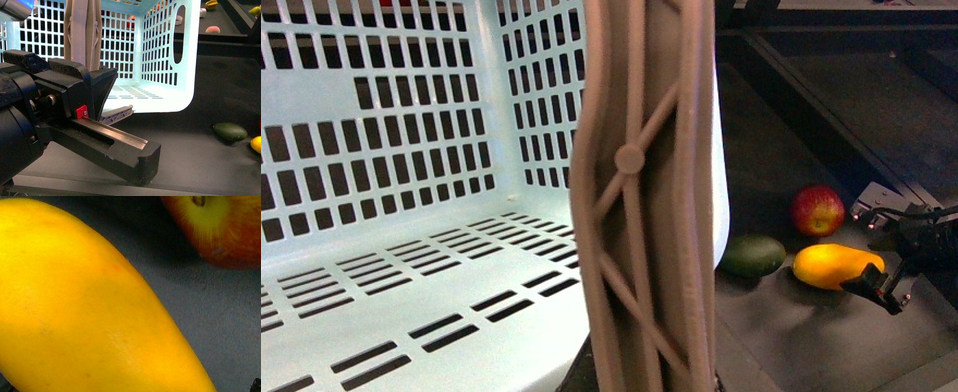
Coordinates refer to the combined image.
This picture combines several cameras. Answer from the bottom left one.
Operator: Vertical misalignment, gripper frame, to the red apple at <247, 207>: how much and which way, in mm? Tell me briefly.
Robot: 59 millimeters up.
Operator: What is the lateral distance, with direction, from the gripper tips to the mango at <86, 341>, in mm? Tell me briefly.
Robot: 13 millimeters to the left, more or less.
Operator: Before grasping the red apple at <247, 207>, should you move the gripper right?
Robot: Yes.
Operator: Distance from the jaw tips to the red apple at <247, 207> along the approach axis, in mm? Tell me briefly.
Robot: Approximately 7 millimeters.
Operator: How far vertically does the mango at <86, 341> sit from the gripper's forward line, in the gripper's own frame, in mm? Answer in a sentence.
Robot: Go 28 millimeters up.
Operator: Quick one: depth of the mango at <86, 341>, in mm? Answer in a sentence.
Robot: The mango at <86, 341> sits about 75 millimeters away.
